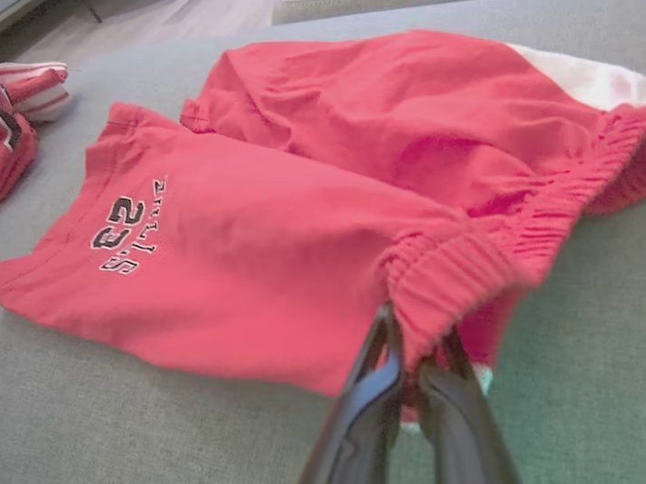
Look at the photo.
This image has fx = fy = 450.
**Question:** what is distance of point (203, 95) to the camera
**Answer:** 326 mm.

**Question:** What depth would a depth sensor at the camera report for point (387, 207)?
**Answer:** Estimated at 145 mm.

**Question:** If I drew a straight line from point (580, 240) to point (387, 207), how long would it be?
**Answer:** approx 91 mm

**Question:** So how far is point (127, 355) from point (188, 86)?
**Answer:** ~253 mm

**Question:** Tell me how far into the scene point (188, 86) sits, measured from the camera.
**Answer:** It's 404 mm away.

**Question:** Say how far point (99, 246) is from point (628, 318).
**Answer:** Approximately 264 mm.

